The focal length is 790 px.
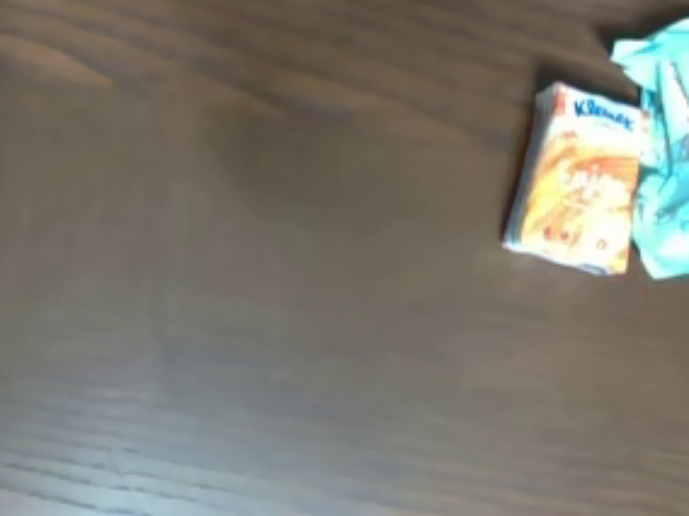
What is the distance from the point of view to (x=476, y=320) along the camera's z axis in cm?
35.6

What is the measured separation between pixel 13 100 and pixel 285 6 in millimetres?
124

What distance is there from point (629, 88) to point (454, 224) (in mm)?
108

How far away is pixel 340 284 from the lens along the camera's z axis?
349mm

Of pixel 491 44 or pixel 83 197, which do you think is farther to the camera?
pixel 491 44

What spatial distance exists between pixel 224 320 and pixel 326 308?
0.04 m

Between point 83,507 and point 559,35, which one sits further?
point 559,35

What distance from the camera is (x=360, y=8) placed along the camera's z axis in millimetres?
358

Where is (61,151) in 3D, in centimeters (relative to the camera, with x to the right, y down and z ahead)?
(-12.1, -4.6, 33.9)

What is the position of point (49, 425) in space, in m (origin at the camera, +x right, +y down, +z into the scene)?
(-0.123, 0.070, 0.331)

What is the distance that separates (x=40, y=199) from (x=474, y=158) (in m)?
0.19

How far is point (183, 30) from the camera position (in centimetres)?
34.8

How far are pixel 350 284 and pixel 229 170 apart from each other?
2.87 inches

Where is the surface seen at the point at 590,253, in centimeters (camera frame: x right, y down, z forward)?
(10.5, -0.2, 33.4)

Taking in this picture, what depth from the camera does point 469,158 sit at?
0.36 m

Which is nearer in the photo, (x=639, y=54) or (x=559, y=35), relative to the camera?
(x=639, y=54)

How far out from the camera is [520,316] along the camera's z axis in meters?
0.36

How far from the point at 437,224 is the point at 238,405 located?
4.69 inches

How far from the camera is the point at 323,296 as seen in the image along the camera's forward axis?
0.35 m

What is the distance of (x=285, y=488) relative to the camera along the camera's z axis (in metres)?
0.34

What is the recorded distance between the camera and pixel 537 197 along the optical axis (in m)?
0.33
